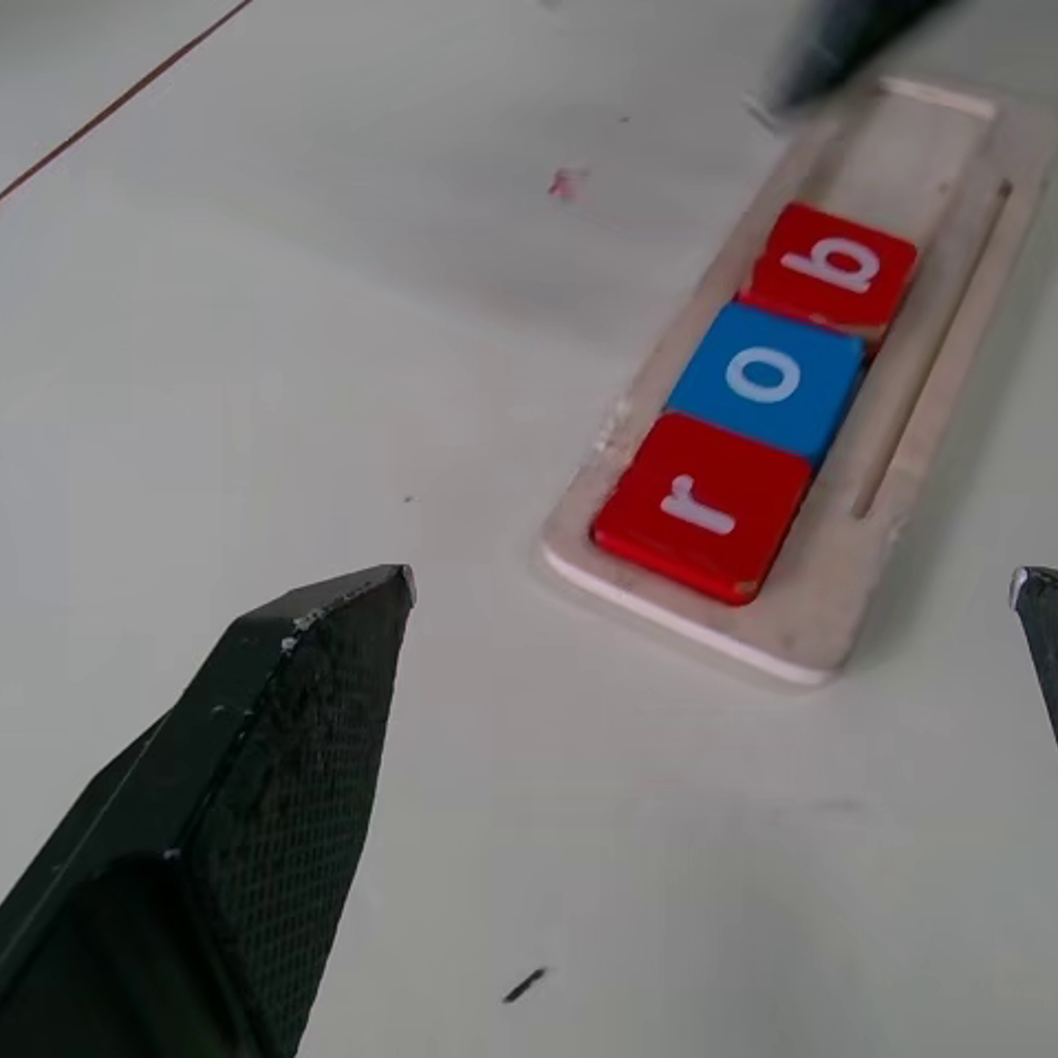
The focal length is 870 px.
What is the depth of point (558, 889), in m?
0.140
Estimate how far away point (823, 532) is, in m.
0.162
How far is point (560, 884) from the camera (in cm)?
14.0
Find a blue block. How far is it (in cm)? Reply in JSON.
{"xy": [772, 380], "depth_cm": 17.2}
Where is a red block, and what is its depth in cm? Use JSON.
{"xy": [704, 505], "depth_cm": 15.9}
